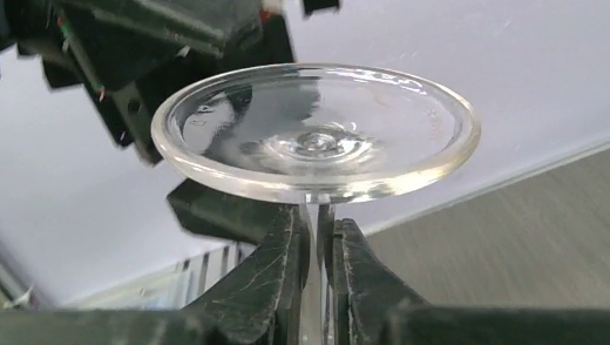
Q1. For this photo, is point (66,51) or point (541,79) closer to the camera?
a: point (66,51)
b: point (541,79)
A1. a: point (66,51)

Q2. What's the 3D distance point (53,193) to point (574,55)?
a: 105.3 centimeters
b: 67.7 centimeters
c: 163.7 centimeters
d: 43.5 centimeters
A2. b: 67.7 centimeters

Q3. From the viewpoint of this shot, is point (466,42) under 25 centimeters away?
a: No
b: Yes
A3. a: No

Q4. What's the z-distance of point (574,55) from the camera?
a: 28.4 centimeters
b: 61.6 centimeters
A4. b: 61.6 centimeters

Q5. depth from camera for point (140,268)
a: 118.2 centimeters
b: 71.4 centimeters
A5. b: 71.4 centimeters

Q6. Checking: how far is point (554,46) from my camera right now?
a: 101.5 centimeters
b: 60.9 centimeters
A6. b: 60.9 centimeters

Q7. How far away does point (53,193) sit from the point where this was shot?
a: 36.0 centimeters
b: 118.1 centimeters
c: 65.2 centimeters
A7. c: 65.2 centimeters

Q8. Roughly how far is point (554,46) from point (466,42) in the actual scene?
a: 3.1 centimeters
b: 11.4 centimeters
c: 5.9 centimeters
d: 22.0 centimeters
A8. b: 11.4 centimeters

